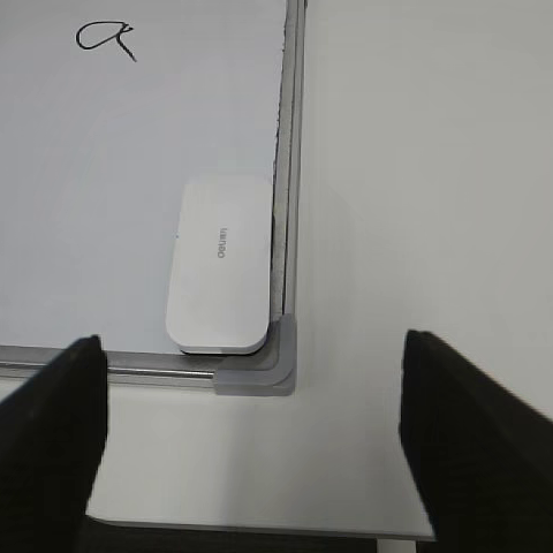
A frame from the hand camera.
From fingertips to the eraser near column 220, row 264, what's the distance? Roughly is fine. 24 centimetres.
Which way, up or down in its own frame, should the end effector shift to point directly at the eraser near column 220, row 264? Down.
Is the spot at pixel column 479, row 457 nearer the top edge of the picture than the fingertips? No.
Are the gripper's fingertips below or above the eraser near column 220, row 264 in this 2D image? Below.
